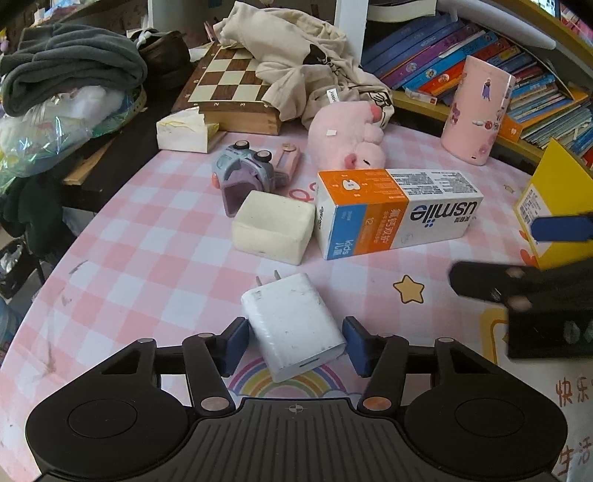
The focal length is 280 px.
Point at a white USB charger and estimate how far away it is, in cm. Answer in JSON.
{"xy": [299, 337], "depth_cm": 13.9}
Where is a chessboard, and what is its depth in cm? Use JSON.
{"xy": [225, 87], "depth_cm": 30.8}
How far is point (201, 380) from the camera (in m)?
0.070
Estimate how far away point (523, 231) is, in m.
0.258
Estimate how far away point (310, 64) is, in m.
0.297
